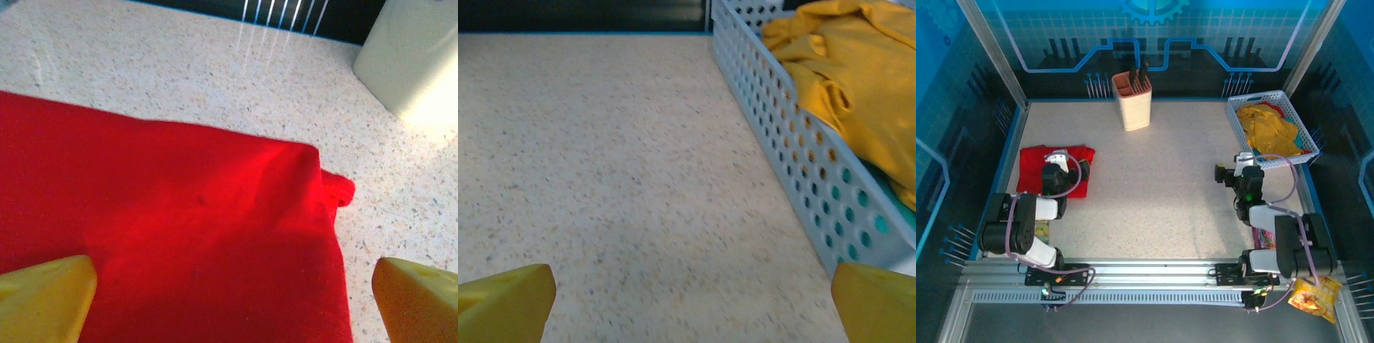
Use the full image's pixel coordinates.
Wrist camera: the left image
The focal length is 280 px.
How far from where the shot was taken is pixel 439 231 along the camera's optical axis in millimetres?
205

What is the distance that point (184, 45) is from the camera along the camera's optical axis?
0.319m

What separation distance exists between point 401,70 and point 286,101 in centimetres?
12.2

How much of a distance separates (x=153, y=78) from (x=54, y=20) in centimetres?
15.2

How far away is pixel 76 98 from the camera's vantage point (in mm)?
235

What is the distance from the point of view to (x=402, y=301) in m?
0.078

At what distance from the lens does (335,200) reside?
0.160m

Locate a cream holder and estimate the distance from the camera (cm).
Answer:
(419, 60), 26.1 cm

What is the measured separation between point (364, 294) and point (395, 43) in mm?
252

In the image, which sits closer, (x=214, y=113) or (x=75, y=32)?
(x=214, y=113)

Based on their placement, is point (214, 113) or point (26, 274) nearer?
point (26, 274)

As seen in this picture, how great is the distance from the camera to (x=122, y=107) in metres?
0.237

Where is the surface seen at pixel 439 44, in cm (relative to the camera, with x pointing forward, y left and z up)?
(24.2, -18.5, 11.1)

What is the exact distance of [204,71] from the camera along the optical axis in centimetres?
29.1

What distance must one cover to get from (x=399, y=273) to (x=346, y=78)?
0.991ft

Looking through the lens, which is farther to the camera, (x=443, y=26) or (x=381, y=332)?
(x=443, y=26)

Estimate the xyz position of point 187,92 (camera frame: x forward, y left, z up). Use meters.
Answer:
(0.264, 0.039, 0.075)

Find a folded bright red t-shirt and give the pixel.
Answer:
(180, 236)

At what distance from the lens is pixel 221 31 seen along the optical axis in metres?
0.356
